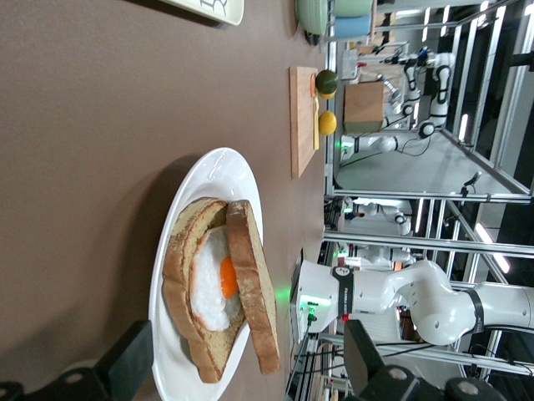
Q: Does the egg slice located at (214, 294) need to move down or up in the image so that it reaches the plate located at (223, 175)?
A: up
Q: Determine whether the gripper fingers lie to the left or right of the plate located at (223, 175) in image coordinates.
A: right
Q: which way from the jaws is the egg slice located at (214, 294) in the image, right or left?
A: left
